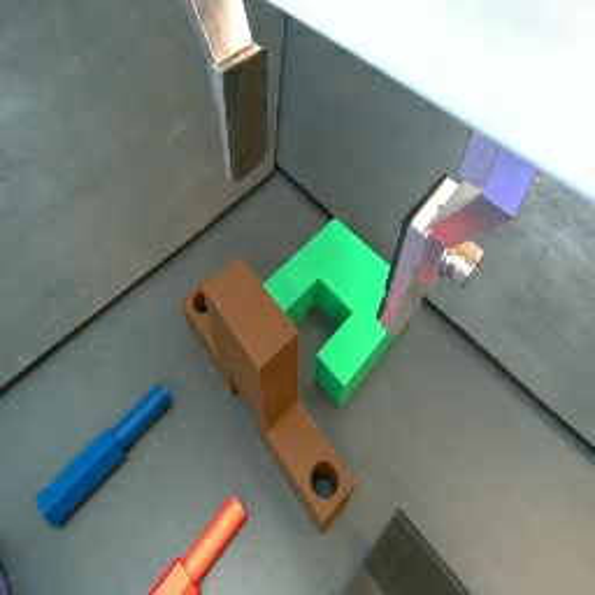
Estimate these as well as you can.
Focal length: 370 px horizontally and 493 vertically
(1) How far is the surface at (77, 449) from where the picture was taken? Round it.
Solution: 29 centimeters
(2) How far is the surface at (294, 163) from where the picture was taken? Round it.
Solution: 43 centimeters
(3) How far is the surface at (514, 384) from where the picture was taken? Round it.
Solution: 31 centimeters
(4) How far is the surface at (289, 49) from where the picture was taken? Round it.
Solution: 42 centimeters
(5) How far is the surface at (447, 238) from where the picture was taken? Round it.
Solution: 11 centimeters
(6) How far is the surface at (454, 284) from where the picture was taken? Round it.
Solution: 34 centimeters
